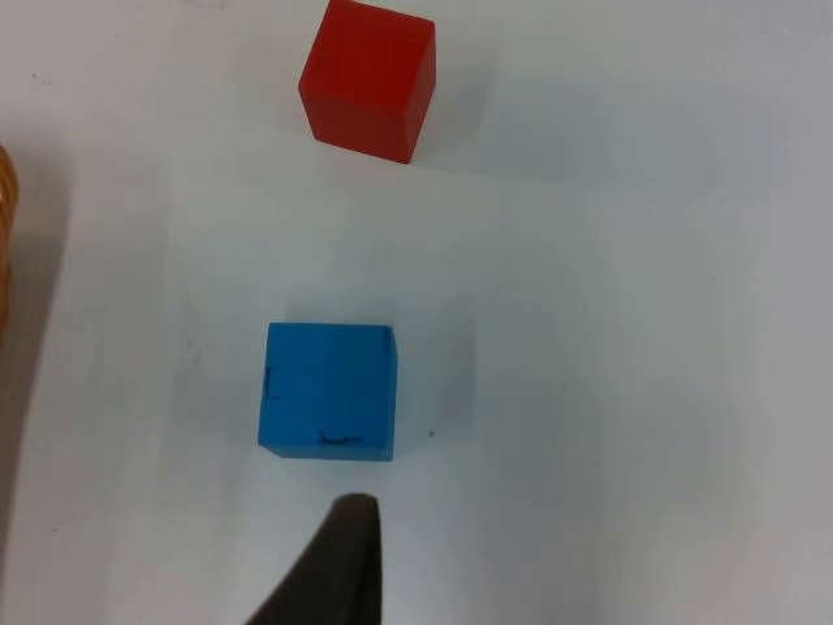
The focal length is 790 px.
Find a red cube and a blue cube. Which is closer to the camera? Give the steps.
Red cube: at (370, 78), depth ≈ 34.5 cm
Blue cube: at (328, 389), depth ≈ 30.5 cm
Compare the depths: 30.5 < 34.5
Answer: blue cube
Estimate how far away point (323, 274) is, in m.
0.37
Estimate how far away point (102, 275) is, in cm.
37.5
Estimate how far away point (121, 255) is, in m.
0.38
